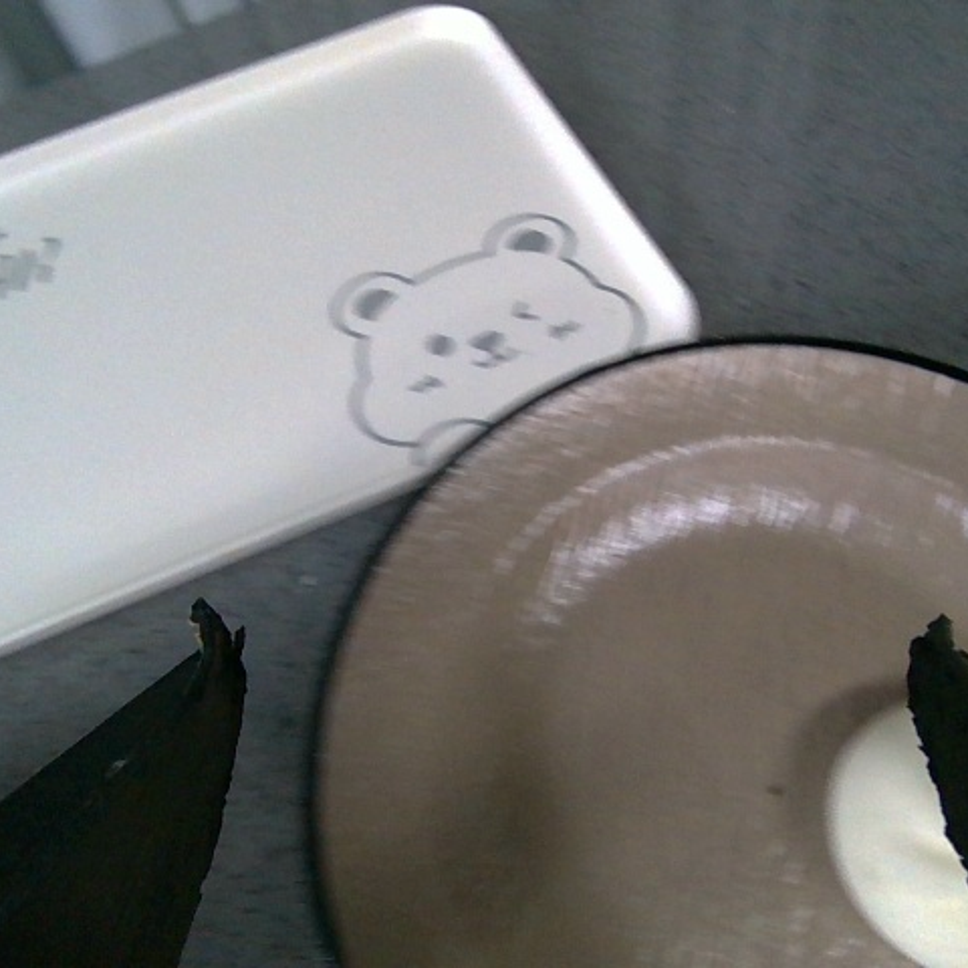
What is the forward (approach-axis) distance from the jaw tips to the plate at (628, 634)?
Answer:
90 mm
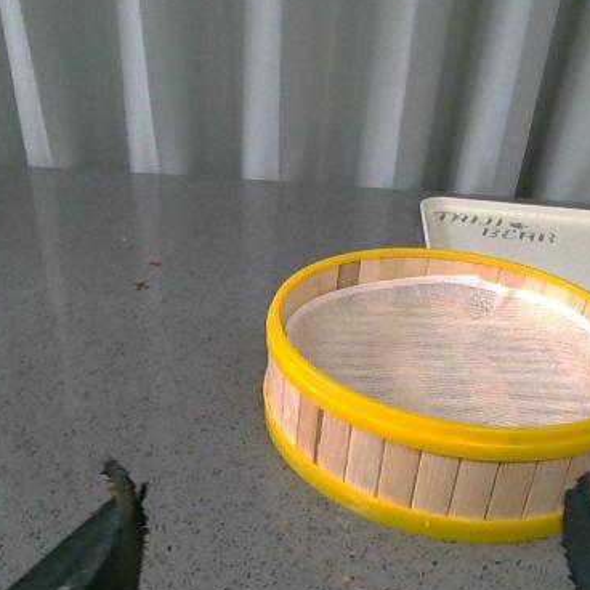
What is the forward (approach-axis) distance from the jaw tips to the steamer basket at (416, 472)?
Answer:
156 mm
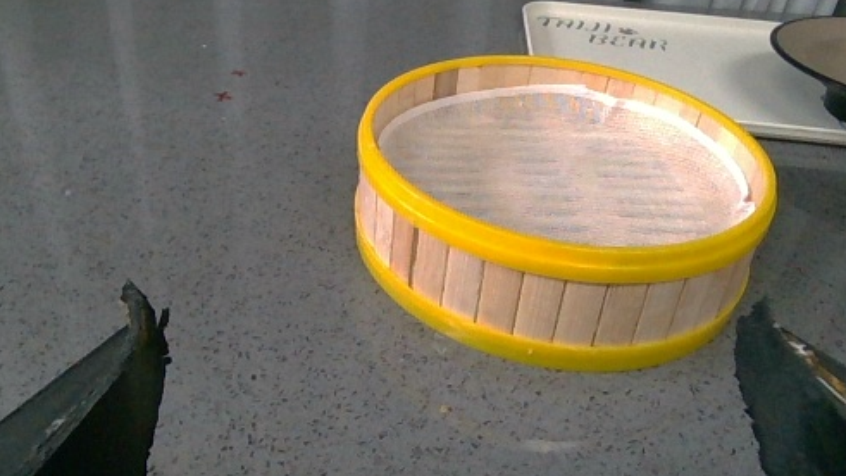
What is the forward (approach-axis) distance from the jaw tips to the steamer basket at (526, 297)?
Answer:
156 mm
